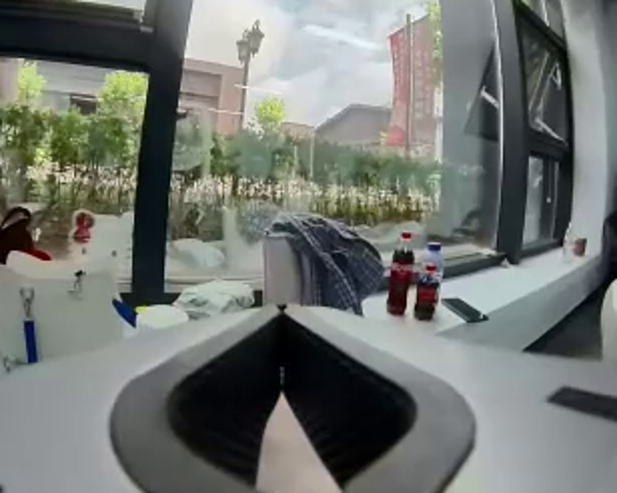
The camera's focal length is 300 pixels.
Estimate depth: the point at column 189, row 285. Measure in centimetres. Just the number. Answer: 76.8
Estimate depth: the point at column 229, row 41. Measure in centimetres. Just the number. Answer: 63.7
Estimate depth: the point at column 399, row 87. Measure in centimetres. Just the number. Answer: 95.5
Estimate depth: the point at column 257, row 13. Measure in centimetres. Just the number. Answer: 64.2
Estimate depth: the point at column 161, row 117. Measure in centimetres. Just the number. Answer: 56.7
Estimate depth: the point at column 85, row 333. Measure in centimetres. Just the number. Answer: 44.3
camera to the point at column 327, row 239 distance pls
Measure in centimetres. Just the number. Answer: 72.9
